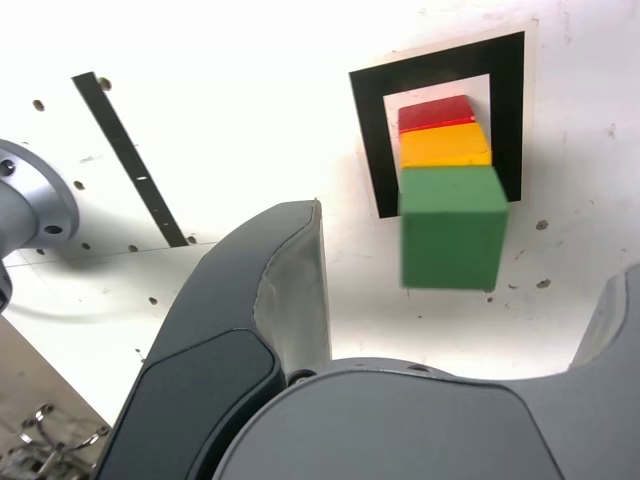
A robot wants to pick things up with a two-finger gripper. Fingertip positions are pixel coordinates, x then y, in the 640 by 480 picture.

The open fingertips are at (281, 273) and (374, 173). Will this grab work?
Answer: No

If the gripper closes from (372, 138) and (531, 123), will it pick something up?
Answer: No

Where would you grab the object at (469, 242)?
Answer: [[376, 210], [518, 207]]

